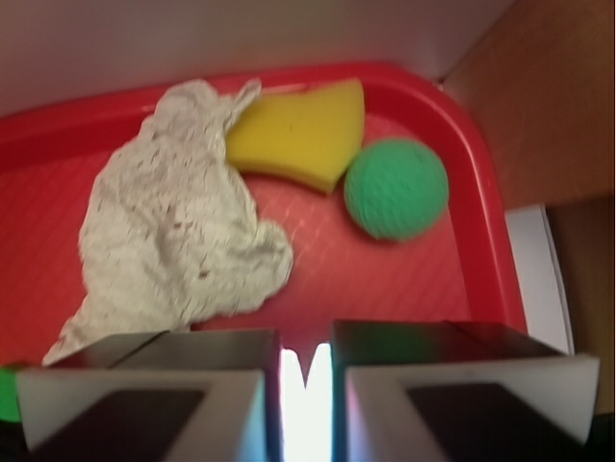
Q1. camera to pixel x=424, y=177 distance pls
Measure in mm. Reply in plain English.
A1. The estimated depth of pixel x=424, y=177 from the camera is 123 millimeters.

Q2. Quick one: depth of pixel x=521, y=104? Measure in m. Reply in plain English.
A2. In camera coordinates, pixel x=521, y=104 has a depth of 0.118 meters.

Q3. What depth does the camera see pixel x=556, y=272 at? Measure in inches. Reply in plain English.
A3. Pixel x=556, y=272 has a depth from the camera of 6.3 inches.

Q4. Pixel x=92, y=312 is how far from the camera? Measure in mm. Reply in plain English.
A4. Pixel x=92, y=312 is at a depth of 112 millimeters.

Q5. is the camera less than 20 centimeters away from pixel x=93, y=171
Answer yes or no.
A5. yes

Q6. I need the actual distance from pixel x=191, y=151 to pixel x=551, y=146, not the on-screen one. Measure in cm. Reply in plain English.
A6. As the crow flies, pixel x=191, y=151 to pixel x=551, y=146 is 13.6 centimeters.

